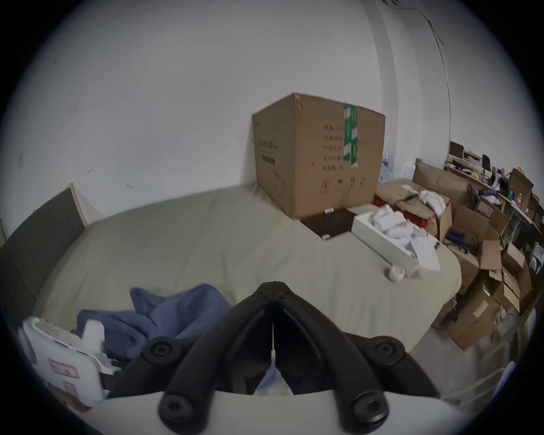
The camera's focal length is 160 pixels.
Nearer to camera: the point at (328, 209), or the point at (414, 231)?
the point at (414, 231)
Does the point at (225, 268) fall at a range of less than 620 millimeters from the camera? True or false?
true
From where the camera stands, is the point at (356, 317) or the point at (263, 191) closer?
the point at (356, 317)
